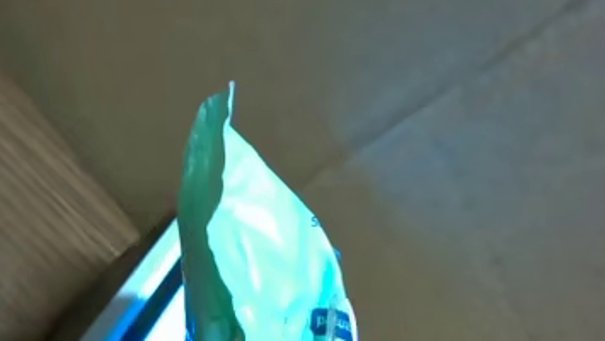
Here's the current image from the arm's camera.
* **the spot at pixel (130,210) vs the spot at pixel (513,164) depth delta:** 1.8in
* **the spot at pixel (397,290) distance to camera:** 10.3in
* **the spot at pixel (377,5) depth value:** 8.9in
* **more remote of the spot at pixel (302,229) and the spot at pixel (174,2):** the spot at pixel (174,2)
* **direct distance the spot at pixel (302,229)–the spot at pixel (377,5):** 6.2in
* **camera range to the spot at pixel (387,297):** 10.4in
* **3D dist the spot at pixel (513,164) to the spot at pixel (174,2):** 6.4in
